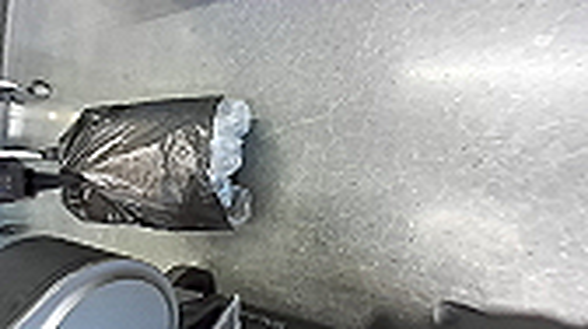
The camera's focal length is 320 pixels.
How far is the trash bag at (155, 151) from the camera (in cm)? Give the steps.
True size ≈ 21.4 cm
Edges: (155, 103), (155, 225)
Size in the image = 225 − 103 = 122 px
Distance = focal length × true size / size in the image = 320 × 21.4 / 122 = 56.1 cm
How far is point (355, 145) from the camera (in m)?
0.578
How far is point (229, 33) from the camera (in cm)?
77.6
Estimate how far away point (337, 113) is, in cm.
60.0
